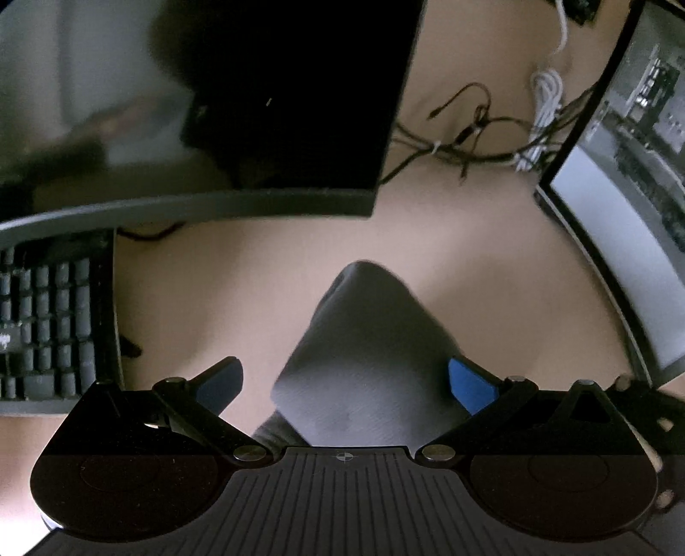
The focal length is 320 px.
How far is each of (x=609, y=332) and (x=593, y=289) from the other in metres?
0.065

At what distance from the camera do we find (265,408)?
0.608 ft

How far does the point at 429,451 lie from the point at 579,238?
427mm

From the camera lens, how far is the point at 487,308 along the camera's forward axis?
0.266m

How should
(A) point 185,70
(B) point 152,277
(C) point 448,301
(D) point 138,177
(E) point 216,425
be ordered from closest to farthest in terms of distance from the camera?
1. (E) point 216,425
2. (A) point 185,70
3. (D) point 138,177
4. (B) point 152,277
5. (C) point 448,301

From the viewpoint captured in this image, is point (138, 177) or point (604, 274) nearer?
point (138, 177)

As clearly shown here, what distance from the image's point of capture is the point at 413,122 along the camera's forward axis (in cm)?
34.5

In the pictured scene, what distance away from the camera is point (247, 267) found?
0.792ft

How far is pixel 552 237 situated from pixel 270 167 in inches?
15.37

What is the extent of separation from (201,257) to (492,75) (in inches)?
15.36

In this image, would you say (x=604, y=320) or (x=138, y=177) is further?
(x=604, y=320)

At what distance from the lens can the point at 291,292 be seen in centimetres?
23.7

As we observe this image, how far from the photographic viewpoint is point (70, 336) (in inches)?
5.55

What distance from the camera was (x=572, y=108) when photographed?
1.078ft

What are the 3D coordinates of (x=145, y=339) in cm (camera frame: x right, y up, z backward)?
(-13.3, -3.9, -19.0)

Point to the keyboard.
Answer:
(47, 325)

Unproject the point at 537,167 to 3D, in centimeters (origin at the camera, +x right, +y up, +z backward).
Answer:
(32.1, 18.7, -42.2)

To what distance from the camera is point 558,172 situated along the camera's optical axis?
36.4 centimetres
